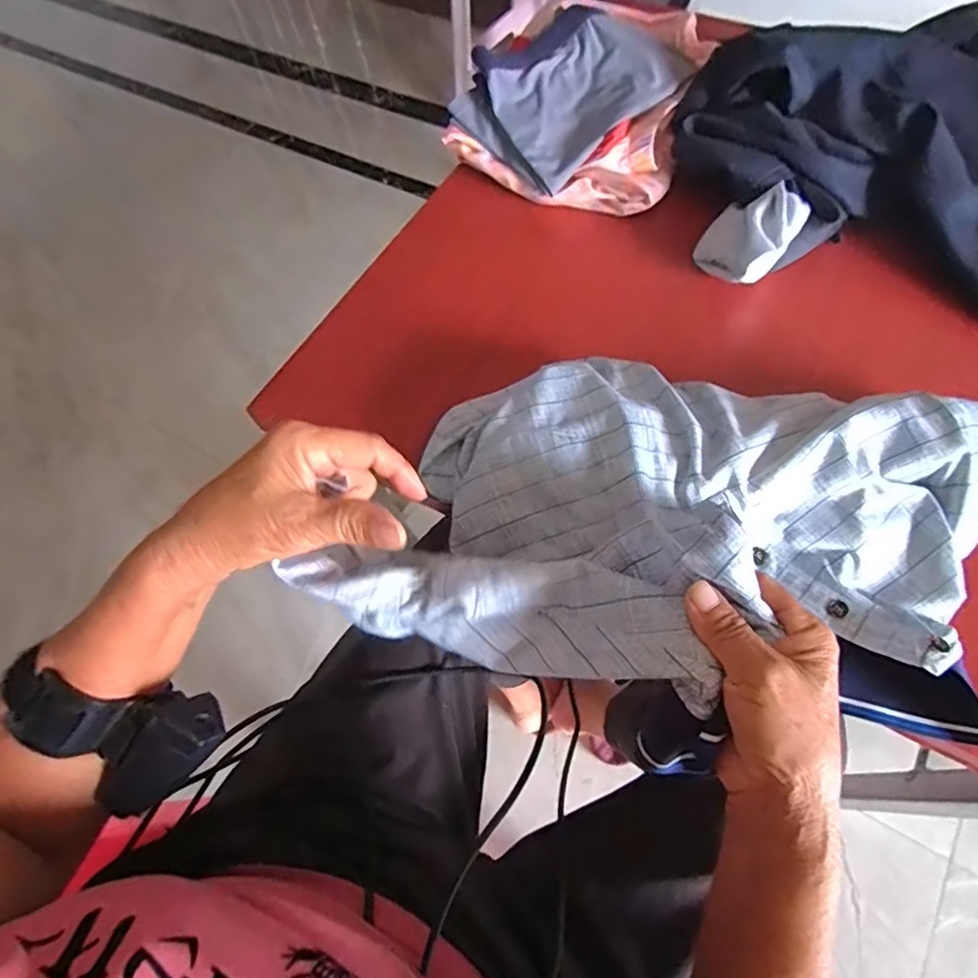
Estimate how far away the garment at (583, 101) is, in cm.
55.6
